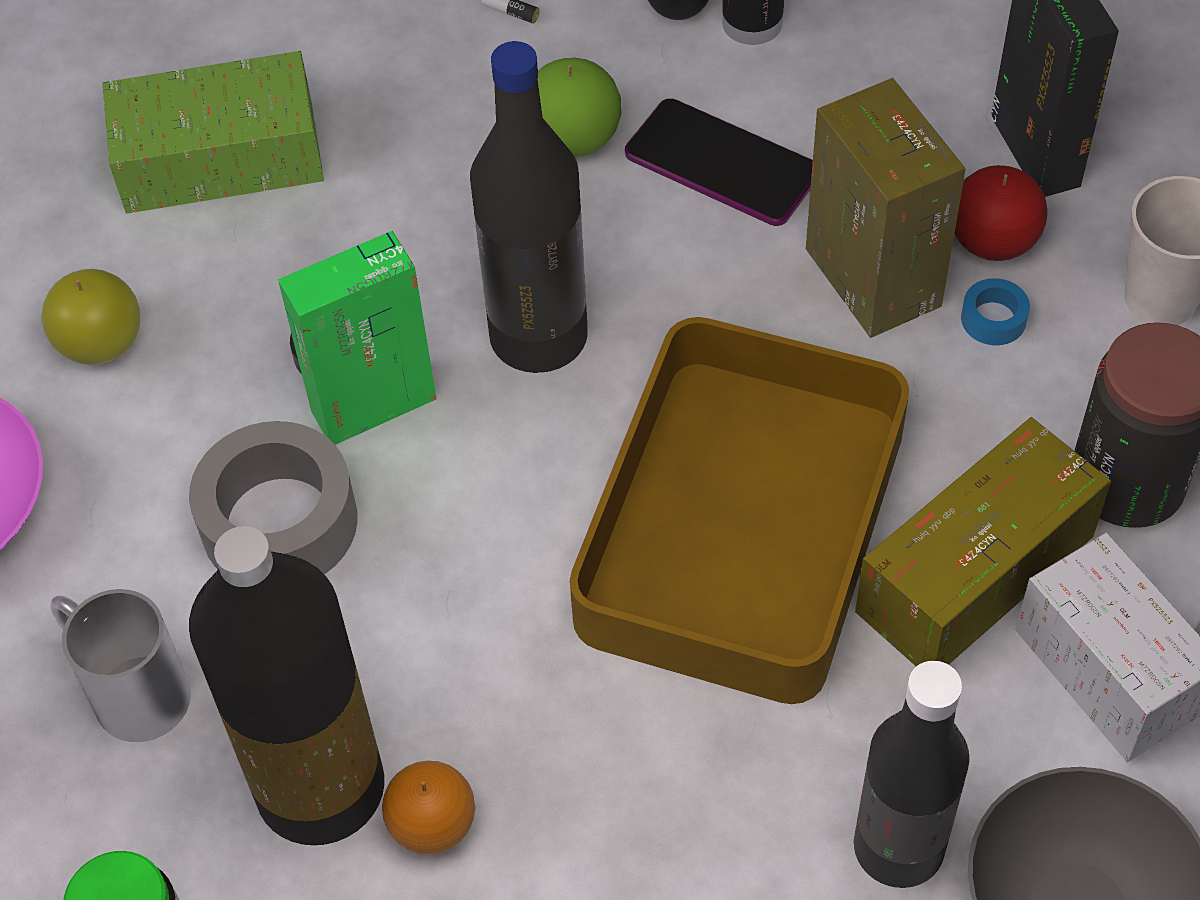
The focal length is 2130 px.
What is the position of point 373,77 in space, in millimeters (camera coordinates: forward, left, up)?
(1793, 190, 313)

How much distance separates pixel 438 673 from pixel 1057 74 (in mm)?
640

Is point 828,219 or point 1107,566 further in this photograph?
point 828,219

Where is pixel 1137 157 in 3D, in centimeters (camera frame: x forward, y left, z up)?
(172.1, -43.4, 23.6)

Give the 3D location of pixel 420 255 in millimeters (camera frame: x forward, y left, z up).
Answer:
(1687, 142, 154)

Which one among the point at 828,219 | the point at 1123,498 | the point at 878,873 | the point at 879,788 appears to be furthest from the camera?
the point at 828,219

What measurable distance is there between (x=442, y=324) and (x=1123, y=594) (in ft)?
1.830

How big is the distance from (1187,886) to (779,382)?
47.6cm

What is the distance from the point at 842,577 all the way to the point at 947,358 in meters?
0.212

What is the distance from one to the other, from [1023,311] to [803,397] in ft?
0.596

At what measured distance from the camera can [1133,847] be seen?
4.534ft

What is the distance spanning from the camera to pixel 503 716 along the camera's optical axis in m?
1.463

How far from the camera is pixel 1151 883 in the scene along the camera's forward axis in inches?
54.00

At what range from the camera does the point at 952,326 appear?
64.31 inches

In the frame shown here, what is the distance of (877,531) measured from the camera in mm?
1535

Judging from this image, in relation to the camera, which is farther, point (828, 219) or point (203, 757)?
point (828, 219)

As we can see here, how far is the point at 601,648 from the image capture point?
1.485 metres

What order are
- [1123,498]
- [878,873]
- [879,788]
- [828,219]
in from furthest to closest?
[828,219]
[1123,498]
[878,873]
[879,788]

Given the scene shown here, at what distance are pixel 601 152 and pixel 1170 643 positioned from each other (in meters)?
0.627

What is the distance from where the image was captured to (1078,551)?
56.57 inches

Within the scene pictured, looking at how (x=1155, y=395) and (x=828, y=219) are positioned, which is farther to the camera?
(x=828, y=219)

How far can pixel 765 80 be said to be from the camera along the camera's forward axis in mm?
1778

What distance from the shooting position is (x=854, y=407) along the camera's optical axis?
1591 millimetres
